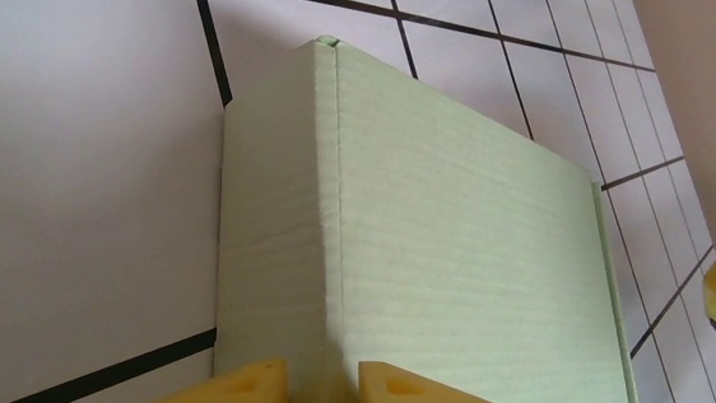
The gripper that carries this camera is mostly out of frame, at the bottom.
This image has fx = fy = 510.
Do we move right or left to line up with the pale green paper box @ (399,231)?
right
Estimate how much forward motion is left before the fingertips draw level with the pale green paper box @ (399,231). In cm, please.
2.8 cm
